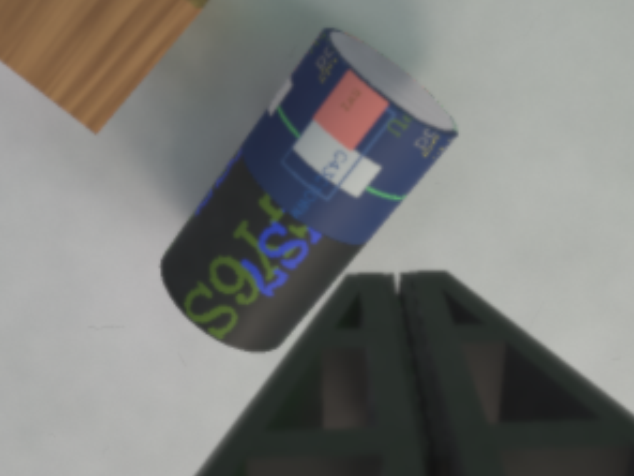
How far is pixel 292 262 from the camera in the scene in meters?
0.147

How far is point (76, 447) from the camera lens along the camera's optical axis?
0.215 m

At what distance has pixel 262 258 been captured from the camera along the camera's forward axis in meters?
0.147

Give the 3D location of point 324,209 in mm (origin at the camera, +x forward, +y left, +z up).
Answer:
(141, -1, 5)

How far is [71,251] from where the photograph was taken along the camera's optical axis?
0.185 metres

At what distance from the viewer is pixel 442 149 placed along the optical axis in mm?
143

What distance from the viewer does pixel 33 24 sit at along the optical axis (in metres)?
0.127

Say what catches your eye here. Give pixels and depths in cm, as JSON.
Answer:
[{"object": "battery", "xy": [305, 194], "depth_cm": 14.0}]

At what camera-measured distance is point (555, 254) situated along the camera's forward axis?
0.184 metres

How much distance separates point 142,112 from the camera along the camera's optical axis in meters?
0.167
